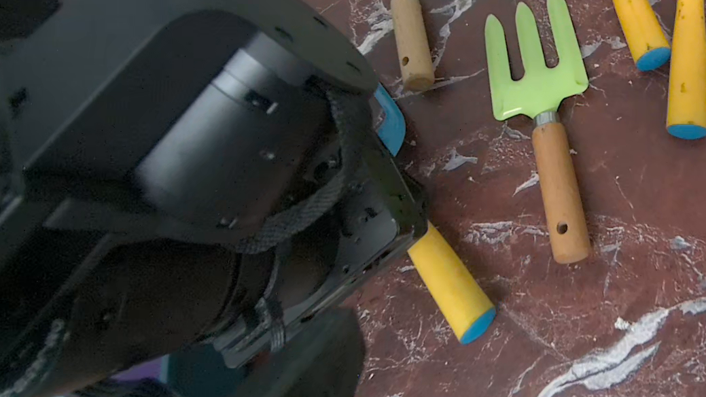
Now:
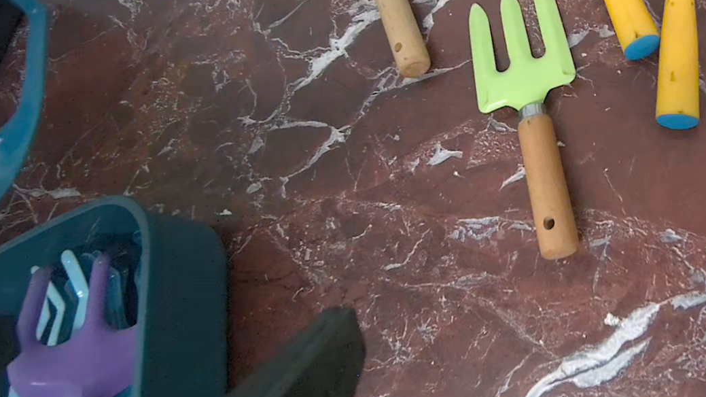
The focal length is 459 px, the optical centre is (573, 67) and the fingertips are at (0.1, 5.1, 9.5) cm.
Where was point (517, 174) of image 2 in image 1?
[530, 180]
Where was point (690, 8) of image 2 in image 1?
[700, 22]
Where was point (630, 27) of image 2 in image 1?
[642, 39]
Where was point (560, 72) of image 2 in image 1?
[574, 82]
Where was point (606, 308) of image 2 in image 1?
[616, 312]
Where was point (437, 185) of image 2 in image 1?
[452, 190]
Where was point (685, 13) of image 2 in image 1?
[695, 27]
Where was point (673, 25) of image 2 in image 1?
[683, 38]
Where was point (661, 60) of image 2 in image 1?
[672, 72]
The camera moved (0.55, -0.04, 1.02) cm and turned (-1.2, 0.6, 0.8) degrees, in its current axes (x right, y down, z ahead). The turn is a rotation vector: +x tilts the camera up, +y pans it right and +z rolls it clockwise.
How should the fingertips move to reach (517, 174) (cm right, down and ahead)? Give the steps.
Match in image 1: (530, 180)
Lens distortion: small
With the camera's turn undone = (530, 180) rotated by (1.2, -0.6, -0.8) degrees = (527, 171)
Disparity in x = 527 − 517 = 10 px
Pixels from centre = 527 − 573 = -46 px
Depth = (focal length × move right − pixels from centre × move ahead) / disparity = (459 × 0.55 − (-46) × 1.02) / 10 = (252.45 − (-46.92)) / 10 = 299.37 / 10 = 29.9 cm
Right of the camera ≈ -3.6 cm
Down from the camera ≈ 6.5 cm
From the fingertips = (right, down, depth) − fingertips = (-3.6, 6.5, 29.9) − (0.1, 5.1, 9.5) = (-3.7, 1.4, 20.4) cm
Between the fingers? no
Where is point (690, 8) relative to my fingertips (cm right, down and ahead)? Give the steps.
Match in image 1: (700, 22)
Lens distortion: small
With the camera's turn undone = (700, 22) rotated by (1.2, -0.6, -0.8) degrees = (694, 11)
Disparity in x = 694 − 690 = 4 px, too small to triangulate
Depth ≈ 29.4 cm
Right of the camera ≈ 7.5 cm
Down from the camera ≈ -3.5 cm
From the fingertips = (right, down, depth) − fingertips = (7.5, -3.5, 29.4) − (0.1, 5.1, 9.5) = (7.4, -8.6, 19.9) cm
Between the fingers? no
